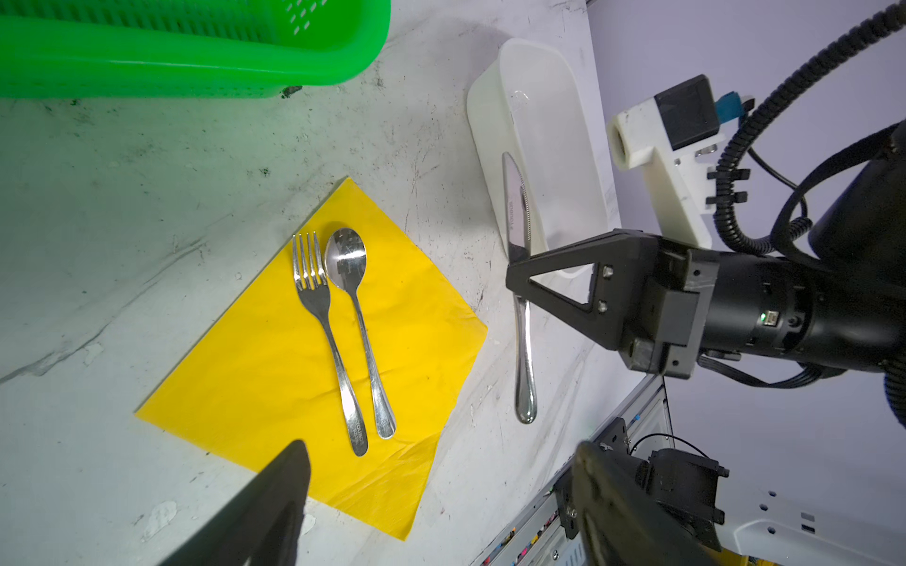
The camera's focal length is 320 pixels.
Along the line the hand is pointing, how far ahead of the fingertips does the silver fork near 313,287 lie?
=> 152 mm more.
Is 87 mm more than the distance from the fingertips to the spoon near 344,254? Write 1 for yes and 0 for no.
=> 0
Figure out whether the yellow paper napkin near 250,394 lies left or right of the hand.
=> Left, that's it.
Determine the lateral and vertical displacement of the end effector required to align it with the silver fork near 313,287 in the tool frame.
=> The alignment correction needed for the silver fork near 313,287 in the tool frame is 97 mm to the left and 26 mm down.
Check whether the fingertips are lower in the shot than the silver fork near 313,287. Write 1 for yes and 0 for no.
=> 1.
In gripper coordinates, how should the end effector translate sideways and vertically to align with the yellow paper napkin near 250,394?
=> To center the yellow paper napkin near 250,394 on the tool axis, the gripper moves 126 mm to the left and 70 mm down.
